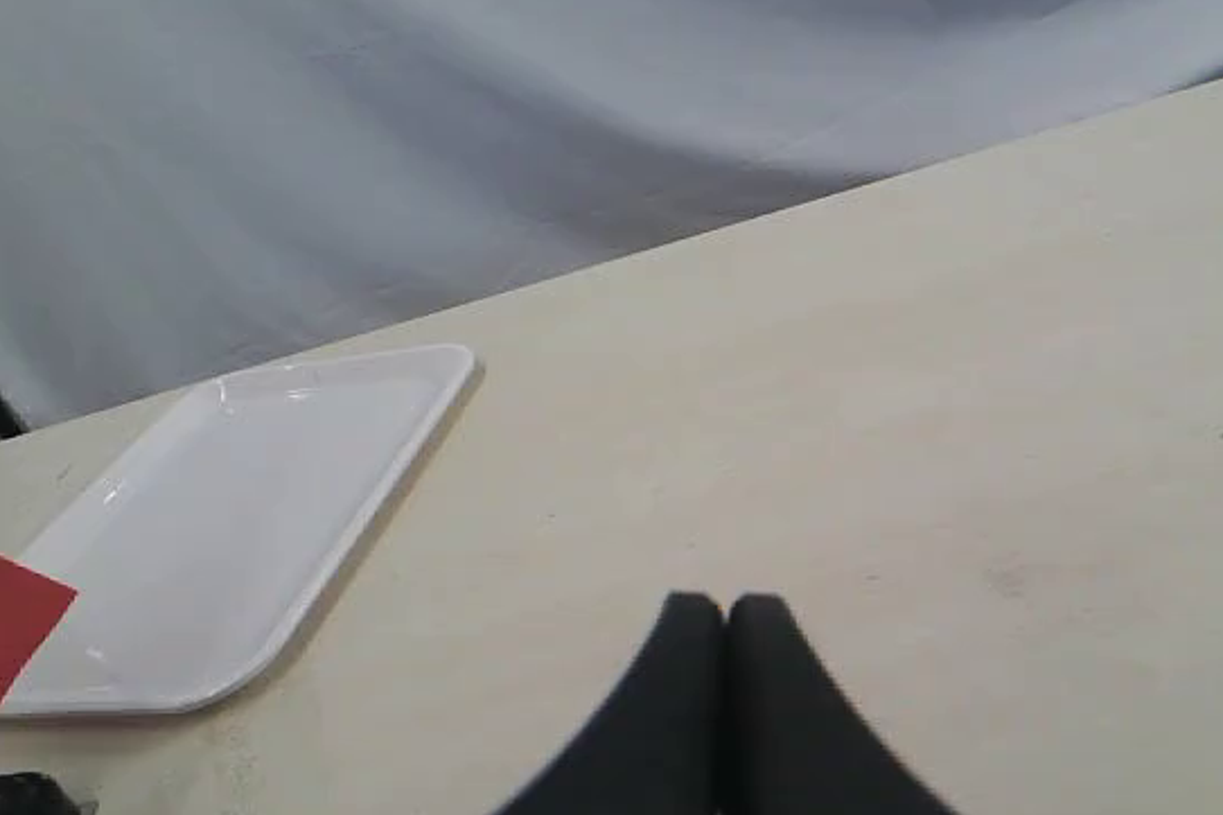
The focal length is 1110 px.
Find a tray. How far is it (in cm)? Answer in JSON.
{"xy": [240, 524], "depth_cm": 55.6}
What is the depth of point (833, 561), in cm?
41.7
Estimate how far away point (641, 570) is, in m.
0.444
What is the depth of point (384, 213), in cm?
122.6
